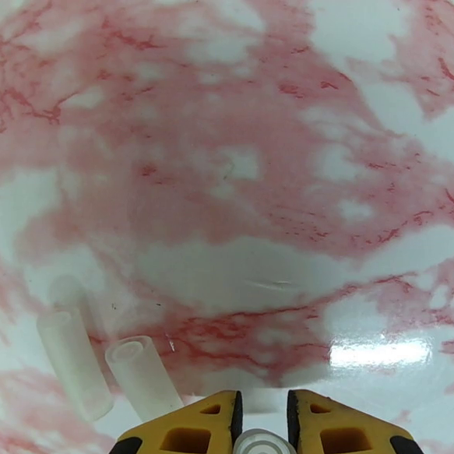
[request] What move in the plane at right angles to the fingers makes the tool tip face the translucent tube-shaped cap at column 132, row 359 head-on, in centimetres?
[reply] Move 4.1 cm to the left and 1.4 cm up to align with the translucent tube-shaped cap at column 132, row 359.
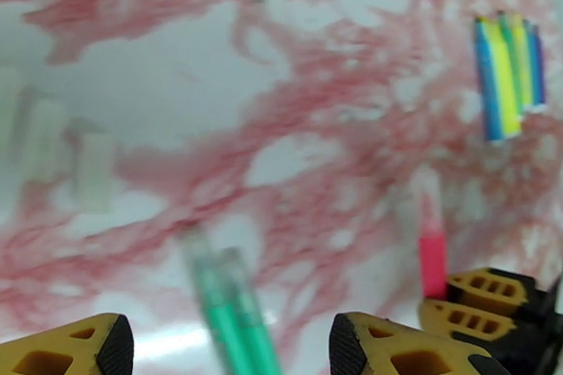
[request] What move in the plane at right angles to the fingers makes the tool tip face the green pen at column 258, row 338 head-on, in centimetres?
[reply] Move 1.2 cm to the right and 10.3 cm down to align with the green pen at column 258, row 338.
